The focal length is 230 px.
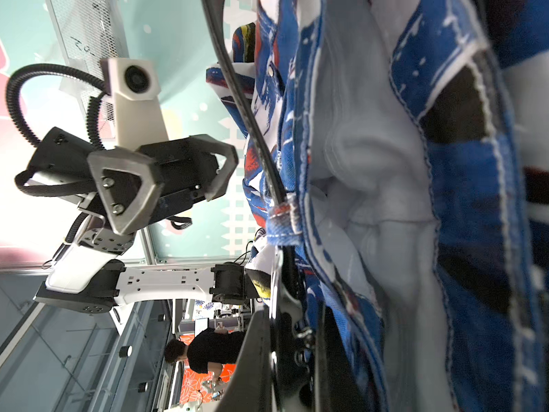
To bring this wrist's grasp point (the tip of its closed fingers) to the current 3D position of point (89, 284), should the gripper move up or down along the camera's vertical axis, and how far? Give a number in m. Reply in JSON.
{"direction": "down", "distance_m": 0.087}

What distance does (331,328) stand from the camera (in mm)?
80

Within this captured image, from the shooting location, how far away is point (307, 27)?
0.064 m

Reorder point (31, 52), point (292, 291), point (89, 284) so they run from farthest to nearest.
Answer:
point (31, 52) > point (89, 284) > point (292, 291)

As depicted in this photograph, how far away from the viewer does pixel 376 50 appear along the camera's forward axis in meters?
0.071

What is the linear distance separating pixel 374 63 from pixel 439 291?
0.250 feet

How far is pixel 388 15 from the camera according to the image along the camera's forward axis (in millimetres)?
65

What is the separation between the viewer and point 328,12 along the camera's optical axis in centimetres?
6.6

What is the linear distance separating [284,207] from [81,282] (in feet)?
1.646

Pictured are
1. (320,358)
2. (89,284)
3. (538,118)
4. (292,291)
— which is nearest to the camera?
(538,118)

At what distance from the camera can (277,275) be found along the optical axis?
0.094m

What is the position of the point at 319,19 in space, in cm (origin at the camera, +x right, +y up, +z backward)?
(1.2, 4.7, -6.1)

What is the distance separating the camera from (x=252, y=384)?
6.1 centimetres

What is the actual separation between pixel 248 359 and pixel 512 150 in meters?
0.082

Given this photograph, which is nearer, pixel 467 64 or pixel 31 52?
pixel 467 64

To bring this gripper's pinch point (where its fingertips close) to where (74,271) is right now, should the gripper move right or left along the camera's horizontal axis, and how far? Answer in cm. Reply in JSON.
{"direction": "left", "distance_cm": 34.3}

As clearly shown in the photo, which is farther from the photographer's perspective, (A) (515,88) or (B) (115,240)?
(B) (115,240)

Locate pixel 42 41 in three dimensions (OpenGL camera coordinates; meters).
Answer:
(-0.530, 0.351, -0.553)

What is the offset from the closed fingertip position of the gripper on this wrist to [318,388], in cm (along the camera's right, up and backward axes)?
(0.5, 0.5, 3.6)

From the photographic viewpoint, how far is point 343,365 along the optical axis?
0.064 meters

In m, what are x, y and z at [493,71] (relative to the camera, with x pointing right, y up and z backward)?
(0.046, 0.026, -0.045)

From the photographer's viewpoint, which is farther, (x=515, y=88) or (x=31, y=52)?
(x=31, y=52)

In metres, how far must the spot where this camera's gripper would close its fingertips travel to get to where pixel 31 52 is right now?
0.833

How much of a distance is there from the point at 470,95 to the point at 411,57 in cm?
2.1

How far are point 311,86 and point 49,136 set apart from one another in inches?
12.75

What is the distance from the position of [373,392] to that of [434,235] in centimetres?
5.4

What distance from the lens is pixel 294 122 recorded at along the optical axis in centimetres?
7.3
